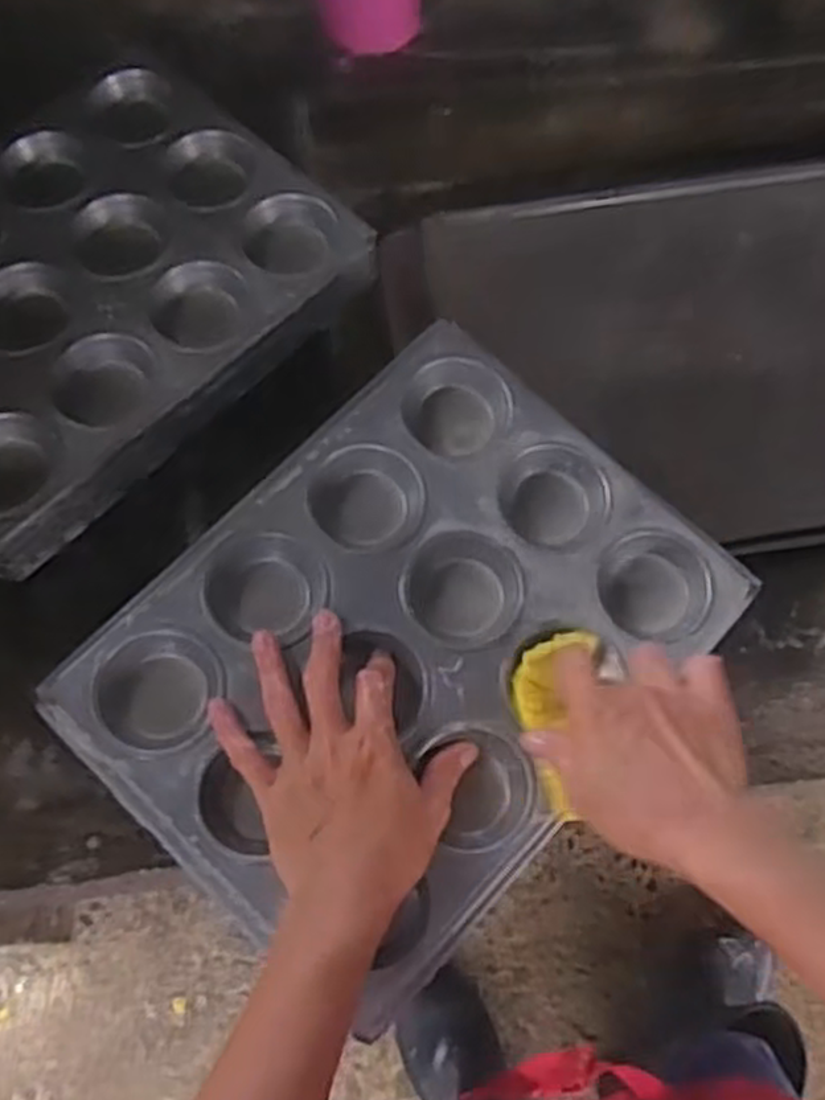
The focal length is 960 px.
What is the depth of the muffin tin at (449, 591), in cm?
53.8
